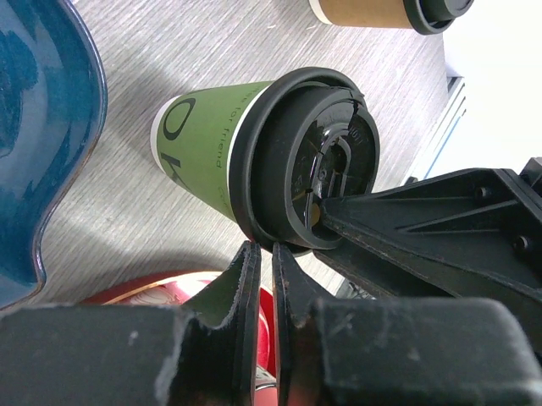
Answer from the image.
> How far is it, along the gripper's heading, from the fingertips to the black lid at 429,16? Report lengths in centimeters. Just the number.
15.7
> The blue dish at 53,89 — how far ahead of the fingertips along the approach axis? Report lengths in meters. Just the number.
0.055
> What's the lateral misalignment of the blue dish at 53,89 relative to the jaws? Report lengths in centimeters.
left 9.5
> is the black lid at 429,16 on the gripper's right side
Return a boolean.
true
